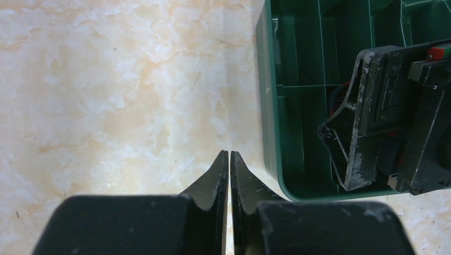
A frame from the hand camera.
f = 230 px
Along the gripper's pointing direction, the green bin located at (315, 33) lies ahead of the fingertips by 18.2 centimetres.
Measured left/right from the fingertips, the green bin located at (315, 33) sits 10.3 centimetres right.
